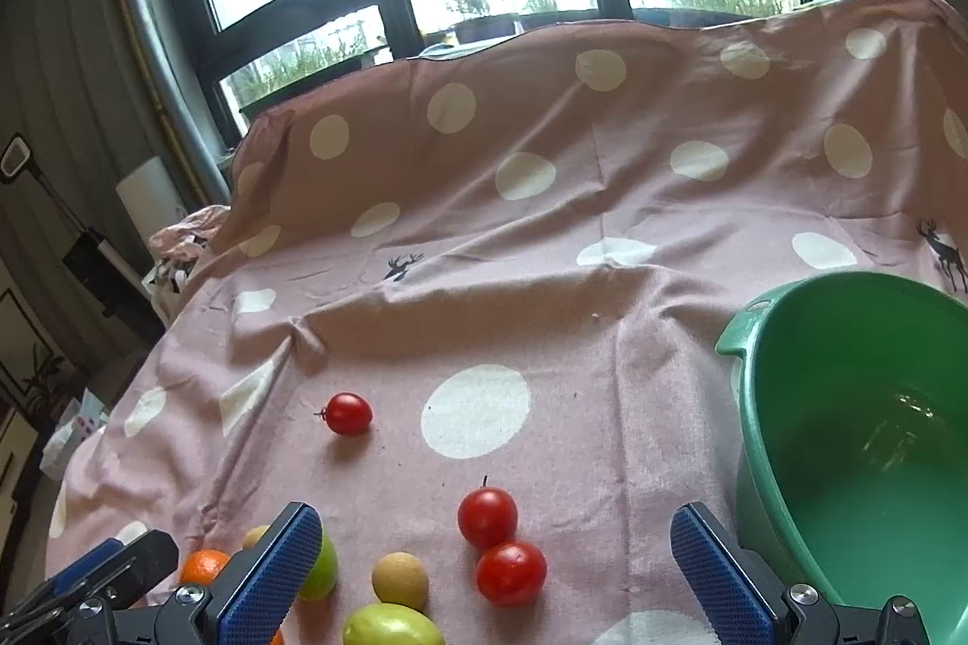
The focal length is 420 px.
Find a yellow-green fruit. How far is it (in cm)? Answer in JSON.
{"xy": [394, 642], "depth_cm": 13.6}
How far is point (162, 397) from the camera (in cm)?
34.2
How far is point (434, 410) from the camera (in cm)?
26.1
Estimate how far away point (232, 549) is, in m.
0.209
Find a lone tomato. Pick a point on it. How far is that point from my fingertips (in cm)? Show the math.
Where the fingertips would meet: pixel (502, 500), depth ~ 12.9 cm
Lone tomato: pixel (348, 412), depth ~ 25.1 cm
Ahead = object depth - fingertip depth = 25.1 - 12.9 = 12.2 cm
Right of the fingertips ~ -9.5 cm
Down from the fingertips ~ -1.9 cm
Straight-line distance = sqrt(ahead**2 + right**2 + down**2) = sqrt(12.2**2 + (-9.5)**2 + (-1.9)**2) = 15.6 cm
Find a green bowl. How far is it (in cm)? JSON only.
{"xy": [759, 326], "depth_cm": 14.4}
